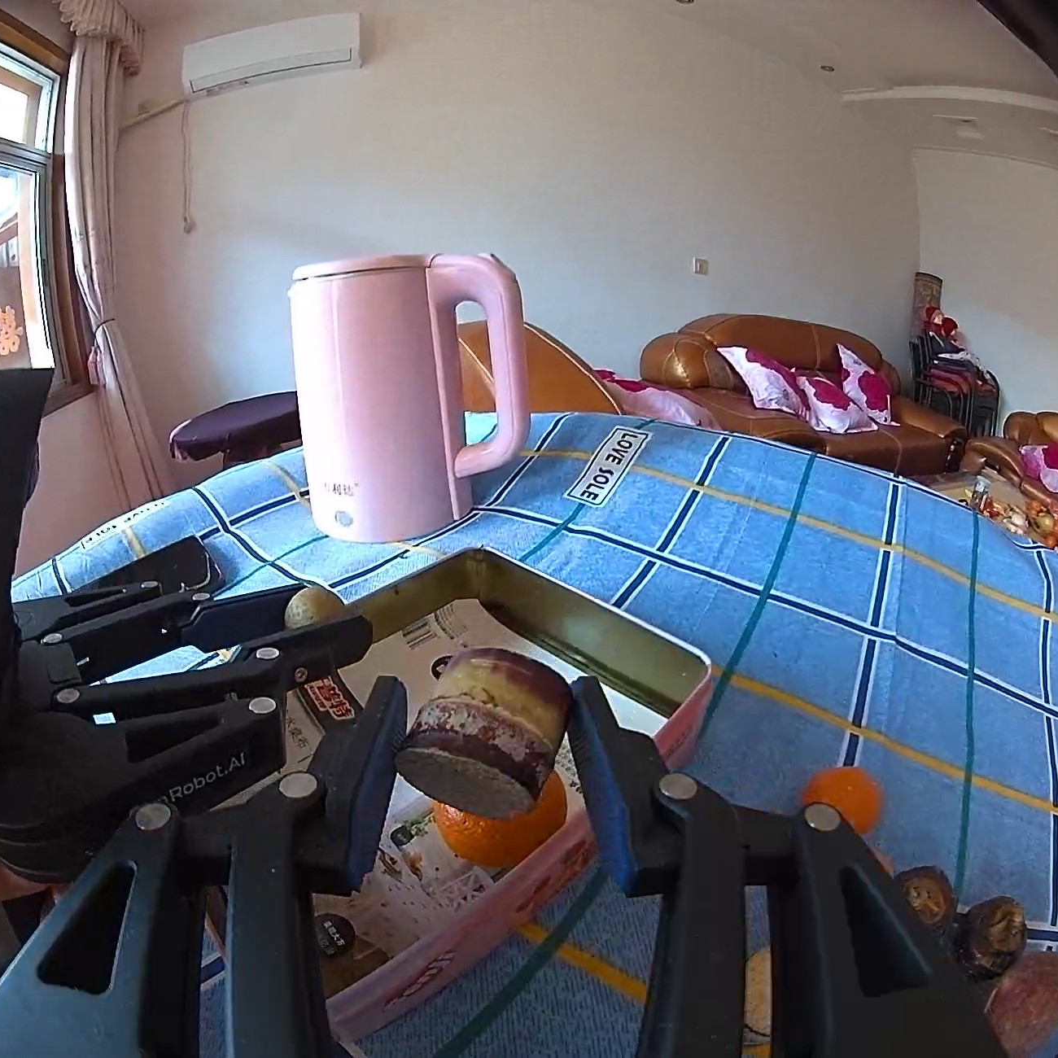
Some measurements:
**Would a student be correct in claiming the camera is closer to the orange near [501, 831] than to the purple-and-cream sweet potato chunk?**
no

**Someone ordered these by distance from the lens, farthest first: the orange near [501, 831], then the purple-and-cream sweet potato chunk. Is that correct or wrong?**
correct

